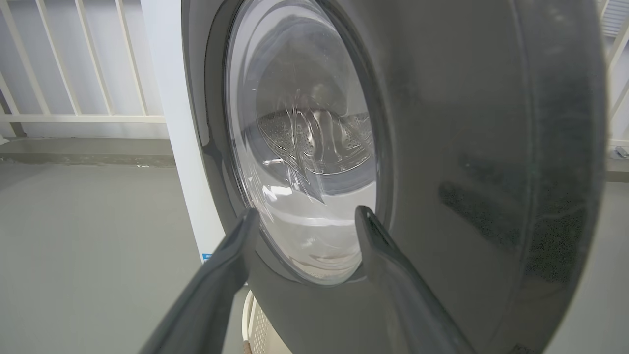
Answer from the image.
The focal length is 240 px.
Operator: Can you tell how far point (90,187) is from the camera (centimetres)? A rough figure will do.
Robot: 106
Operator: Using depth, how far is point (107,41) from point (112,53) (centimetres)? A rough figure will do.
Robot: 6
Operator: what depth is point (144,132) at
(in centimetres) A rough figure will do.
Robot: 141
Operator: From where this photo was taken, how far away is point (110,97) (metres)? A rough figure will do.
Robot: 1.25
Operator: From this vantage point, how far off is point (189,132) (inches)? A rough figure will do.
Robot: 17
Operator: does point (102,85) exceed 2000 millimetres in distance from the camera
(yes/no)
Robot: no
